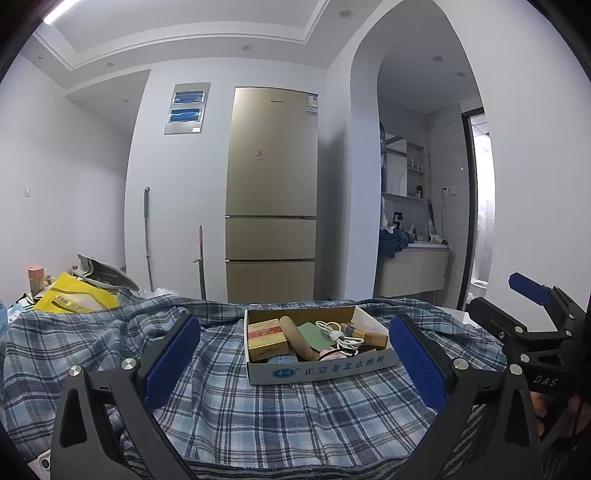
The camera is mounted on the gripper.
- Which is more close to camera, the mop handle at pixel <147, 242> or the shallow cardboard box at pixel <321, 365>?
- the shallow cardboard box
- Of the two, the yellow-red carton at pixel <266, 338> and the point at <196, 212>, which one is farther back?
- the point at <196, 212>
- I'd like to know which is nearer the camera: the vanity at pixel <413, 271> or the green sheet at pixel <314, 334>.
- the green sheet
